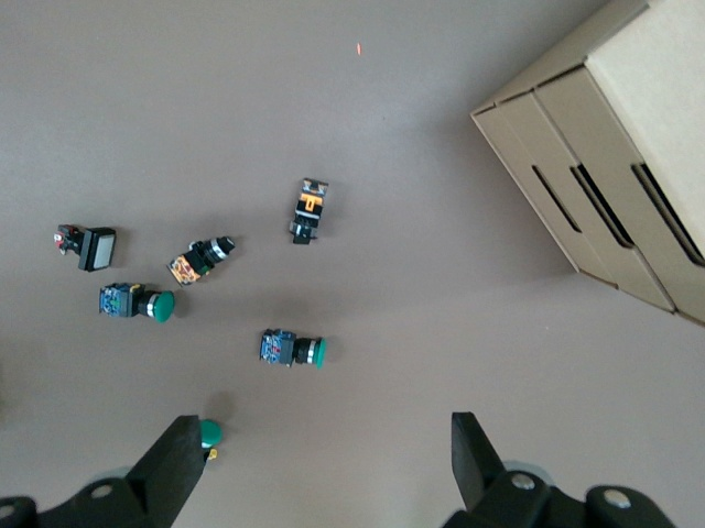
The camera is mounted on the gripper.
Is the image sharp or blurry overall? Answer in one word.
Sharp
Which is closest to the camera between the spot at <617, 154> and pixel <316, 262>?
the spot at <617, 154>
Depth check: is pixel <586, 77> in front of pixel <419, 65> from the camera's point of view? True or false?
true
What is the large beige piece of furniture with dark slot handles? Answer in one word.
Cabinet
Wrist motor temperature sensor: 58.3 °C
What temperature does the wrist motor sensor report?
The wrist motor sensor reports 58.3 °C.
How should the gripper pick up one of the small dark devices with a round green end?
Gently, by its boxy body
